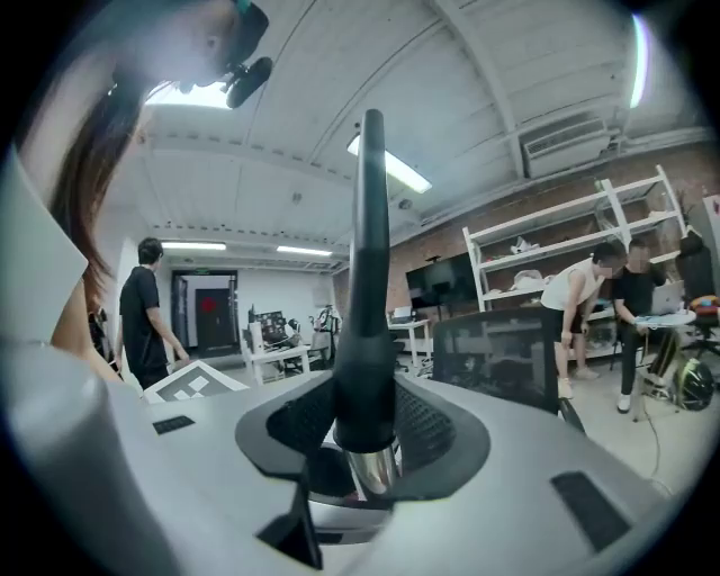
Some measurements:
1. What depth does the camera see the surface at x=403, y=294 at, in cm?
About 391 centimeters.
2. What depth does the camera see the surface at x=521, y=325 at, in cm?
About 52 centimeters.
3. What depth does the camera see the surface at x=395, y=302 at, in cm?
About 409 centimeters.
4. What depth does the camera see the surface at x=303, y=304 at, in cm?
About 563 centimeters.
